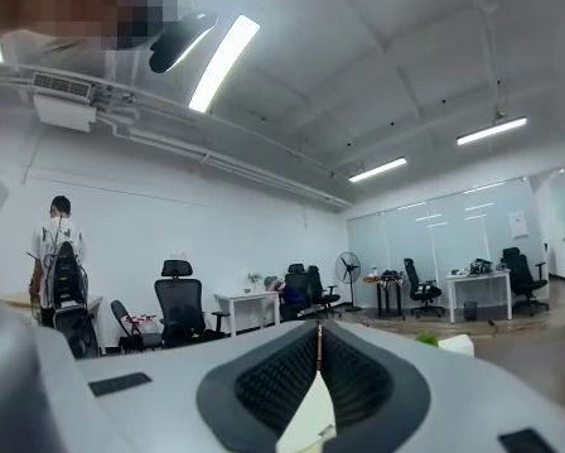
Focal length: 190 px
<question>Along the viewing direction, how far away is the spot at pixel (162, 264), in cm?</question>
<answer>260.6</answer>
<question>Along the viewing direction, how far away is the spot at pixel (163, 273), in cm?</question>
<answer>184.1</answer>
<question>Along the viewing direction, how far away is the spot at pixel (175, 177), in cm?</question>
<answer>296.2</answer>
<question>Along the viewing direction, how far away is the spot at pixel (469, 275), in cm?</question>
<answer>197.6</answer>
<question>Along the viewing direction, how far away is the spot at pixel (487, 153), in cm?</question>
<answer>231.2</answer>
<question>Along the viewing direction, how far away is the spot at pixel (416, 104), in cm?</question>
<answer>245.7</answer>
